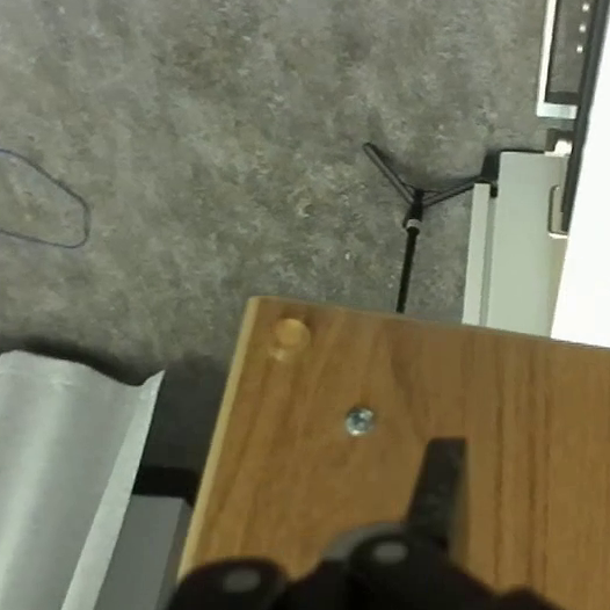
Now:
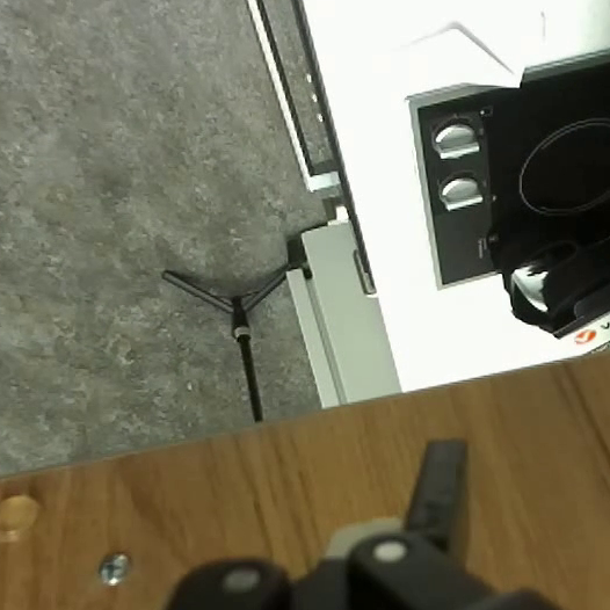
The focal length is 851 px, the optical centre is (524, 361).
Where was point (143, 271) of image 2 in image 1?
[348, 136]
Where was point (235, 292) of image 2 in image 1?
[421, 185]
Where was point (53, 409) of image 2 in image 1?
[225, 233]
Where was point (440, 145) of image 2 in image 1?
out of view
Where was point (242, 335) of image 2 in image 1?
[412, 228]
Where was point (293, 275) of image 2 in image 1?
[480, 189]
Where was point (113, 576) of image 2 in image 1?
[356, 427]
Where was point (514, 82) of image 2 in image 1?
out of view
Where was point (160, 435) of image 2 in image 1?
[307, 290]
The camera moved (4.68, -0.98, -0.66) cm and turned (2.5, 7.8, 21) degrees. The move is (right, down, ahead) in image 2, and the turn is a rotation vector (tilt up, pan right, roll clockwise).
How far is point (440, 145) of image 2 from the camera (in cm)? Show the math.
Same point in image 1: out of view, so can't triangulate
Estimated depth ≈ 85.5 cm
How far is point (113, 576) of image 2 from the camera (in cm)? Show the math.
Same point in image 1: (356, 427)
Lens distortion: small
Without the rotation = (356, 427) rotated by (-2.5, -7.8, -21) degrees = (277, 546)
Shift in x = 277 − 113 = 164 px
Pixels from centre = 277 − 524 = -247 px
Depth = (focal length × move right − pixels from centre × move ahead) / shift = (851 × 4.68 − (-247) × (-0.66)) / 164 = (3982.68 − 163.02) / 164 = 3819.66 / 164 = 23.3 cm
